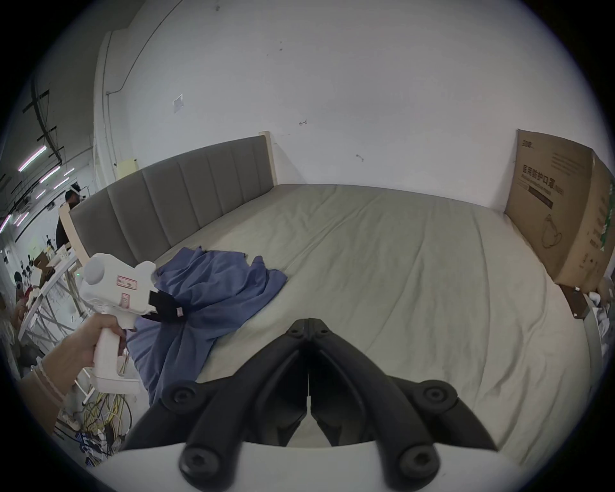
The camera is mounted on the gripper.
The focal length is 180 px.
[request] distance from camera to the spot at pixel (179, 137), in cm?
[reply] Approximately 138.0cm
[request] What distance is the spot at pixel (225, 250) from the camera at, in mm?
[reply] Approximately 563mm
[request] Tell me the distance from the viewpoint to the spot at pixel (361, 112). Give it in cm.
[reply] Approximately 76.0cm
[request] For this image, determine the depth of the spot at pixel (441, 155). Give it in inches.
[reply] Approximately 27.2in
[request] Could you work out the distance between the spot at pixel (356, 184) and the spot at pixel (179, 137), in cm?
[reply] Approximately 185.5cm
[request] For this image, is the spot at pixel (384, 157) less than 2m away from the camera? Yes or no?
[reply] Yes
